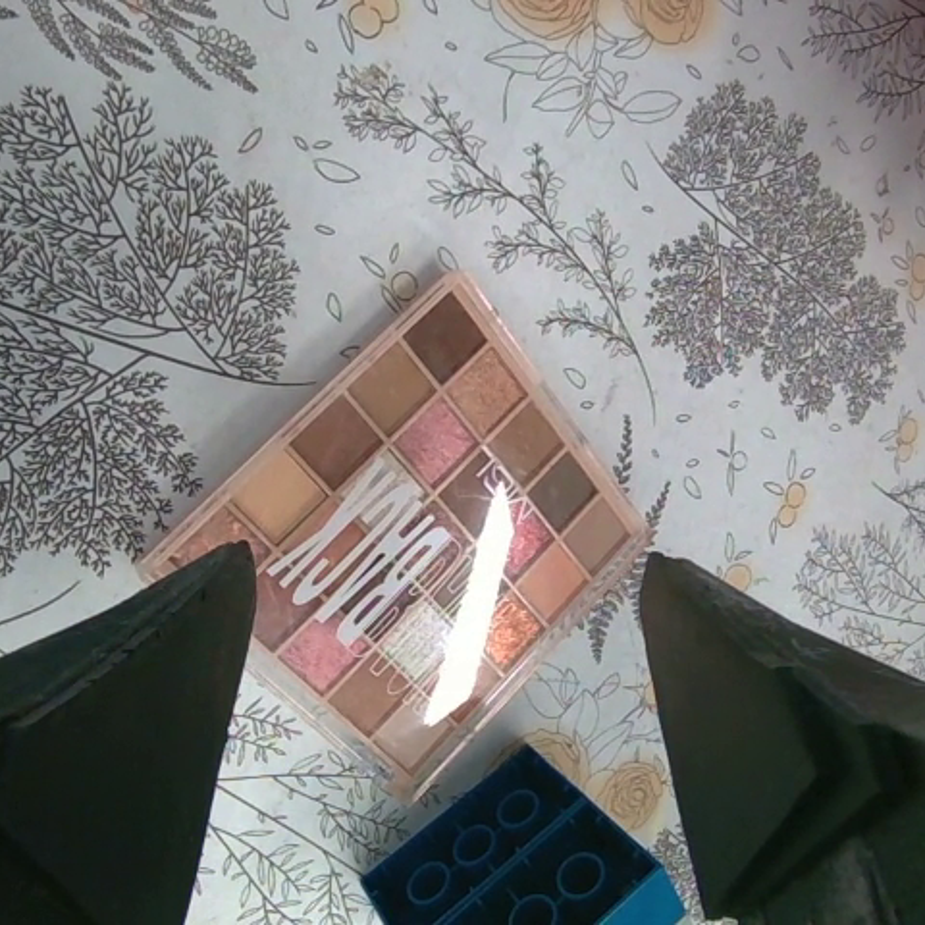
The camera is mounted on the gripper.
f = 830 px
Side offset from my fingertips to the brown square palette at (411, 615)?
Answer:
left by 1.1 cm
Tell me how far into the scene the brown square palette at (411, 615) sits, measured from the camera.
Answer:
22.4 cm
